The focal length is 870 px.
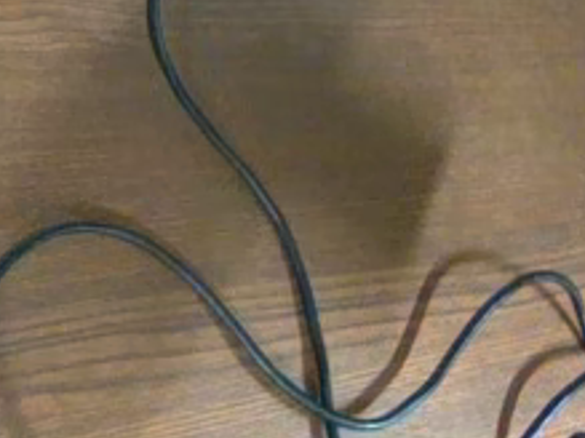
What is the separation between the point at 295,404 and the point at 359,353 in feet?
0.157

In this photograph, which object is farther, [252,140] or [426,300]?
[426,300]

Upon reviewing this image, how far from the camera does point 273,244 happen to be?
1.450ft

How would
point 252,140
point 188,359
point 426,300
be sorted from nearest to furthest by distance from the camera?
point 188,359 < point 252,140 < point 426,300

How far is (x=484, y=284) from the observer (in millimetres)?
513

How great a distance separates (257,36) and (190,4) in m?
0.042

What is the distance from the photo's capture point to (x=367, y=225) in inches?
18.86

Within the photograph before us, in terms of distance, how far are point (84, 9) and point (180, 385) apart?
7.54 inches

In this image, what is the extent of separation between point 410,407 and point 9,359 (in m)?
0.204

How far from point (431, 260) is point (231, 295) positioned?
13.1cm

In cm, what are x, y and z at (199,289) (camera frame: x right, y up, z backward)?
(-4.5, -3.3, -40.8)

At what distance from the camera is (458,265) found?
506 millimetres

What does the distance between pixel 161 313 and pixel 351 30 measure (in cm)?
22.0

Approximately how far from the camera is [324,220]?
464 millimetres

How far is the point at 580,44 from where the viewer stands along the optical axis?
0.638 meters

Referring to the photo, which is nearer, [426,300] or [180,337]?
[180,337]

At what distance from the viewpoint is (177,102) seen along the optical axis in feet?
1.432

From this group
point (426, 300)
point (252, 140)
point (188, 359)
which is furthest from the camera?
point (426, 300)

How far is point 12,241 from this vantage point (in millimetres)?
367

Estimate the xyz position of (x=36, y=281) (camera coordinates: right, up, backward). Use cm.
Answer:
(-11.2, -2.8, -36.7)

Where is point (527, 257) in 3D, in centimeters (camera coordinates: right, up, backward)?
(13.4, -2.2, -53.7)

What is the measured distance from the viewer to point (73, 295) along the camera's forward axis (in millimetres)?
374

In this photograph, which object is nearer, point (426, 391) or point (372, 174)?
point (426, 391)
